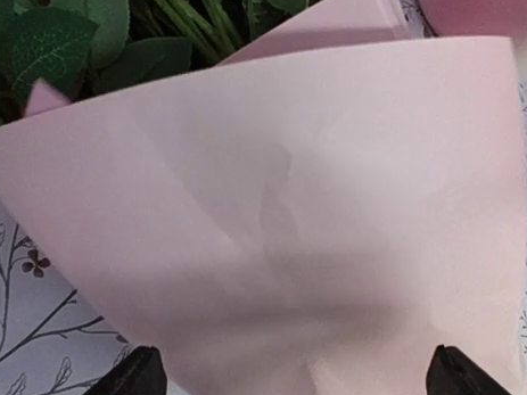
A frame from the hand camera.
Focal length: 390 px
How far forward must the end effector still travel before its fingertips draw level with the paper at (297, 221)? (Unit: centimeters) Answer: 1.8 cm.
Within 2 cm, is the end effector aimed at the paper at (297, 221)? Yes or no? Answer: No.
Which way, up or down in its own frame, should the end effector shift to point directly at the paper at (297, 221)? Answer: Up.
